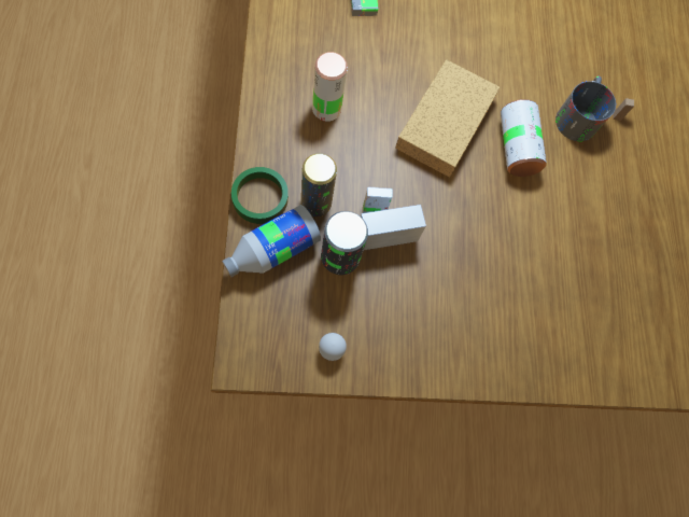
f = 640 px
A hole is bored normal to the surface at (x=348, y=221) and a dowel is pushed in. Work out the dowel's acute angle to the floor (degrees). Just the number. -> 90
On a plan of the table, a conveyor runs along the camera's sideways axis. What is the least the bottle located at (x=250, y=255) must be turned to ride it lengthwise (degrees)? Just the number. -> 32
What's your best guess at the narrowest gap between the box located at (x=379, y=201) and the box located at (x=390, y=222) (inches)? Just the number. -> 0.6
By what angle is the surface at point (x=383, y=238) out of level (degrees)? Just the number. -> 90
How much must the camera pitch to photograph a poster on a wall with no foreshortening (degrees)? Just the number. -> 70
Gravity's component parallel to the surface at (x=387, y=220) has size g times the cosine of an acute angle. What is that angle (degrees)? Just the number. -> 90
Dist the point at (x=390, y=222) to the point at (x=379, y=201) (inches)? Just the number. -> 1.8
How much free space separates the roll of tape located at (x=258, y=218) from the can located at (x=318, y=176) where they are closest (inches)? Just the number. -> 0.9
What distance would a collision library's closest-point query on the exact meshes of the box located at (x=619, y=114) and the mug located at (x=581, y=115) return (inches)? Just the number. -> 1.3
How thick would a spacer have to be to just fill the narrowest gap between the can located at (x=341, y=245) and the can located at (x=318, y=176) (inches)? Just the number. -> 1.8
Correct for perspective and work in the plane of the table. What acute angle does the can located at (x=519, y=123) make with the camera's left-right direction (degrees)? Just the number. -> 88
